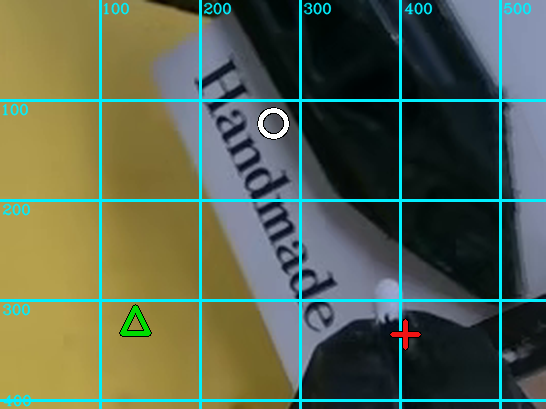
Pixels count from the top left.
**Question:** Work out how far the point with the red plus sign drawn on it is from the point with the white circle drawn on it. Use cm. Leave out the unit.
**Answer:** 5.1

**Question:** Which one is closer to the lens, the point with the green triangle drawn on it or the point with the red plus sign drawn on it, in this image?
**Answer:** point with the red plus sign drawn on it

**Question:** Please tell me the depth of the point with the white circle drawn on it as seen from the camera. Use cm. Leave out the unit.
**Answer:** 13.2

